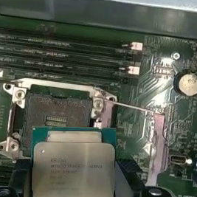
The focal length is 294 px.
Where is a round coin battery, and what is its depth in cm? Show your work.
Location: (187, 83)
Edge pixels: (188, 73), (188, 96)
Size in pixels = 96 - 73 = 23 px
Physical size ~ 2.0 cm
Depth = focal length * physical size / size in pixels = 294 * 2.0 / 23 = 25.6 cm
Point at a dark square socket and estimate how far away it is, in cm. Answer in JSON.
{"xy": [55, 115], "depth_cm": 26.3}
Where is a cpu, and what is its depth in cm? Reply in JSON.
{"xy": [73, 176], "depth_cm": 15.2}
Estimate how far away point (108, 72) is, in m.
0.264
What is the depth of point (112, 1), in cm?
11.9
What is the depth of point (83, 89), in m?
0.264
